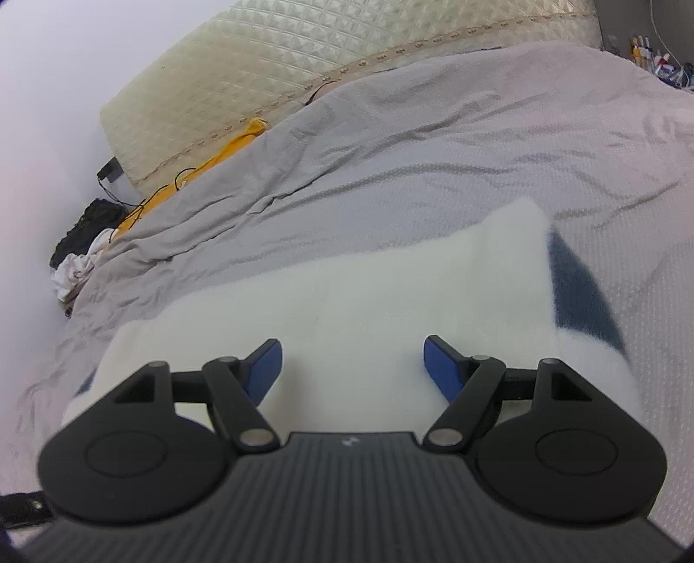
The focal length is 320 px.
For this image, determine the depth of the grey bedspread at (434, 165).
around 0.432 m
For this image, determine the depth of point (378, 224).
around 0.386 m
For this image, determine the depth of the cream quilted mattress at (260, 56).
around 0.775 m
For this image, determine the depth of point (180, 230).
around 0.648 m
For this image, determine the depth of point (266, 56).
around 0.776 m
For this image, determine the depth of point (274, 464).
around 0.049 m
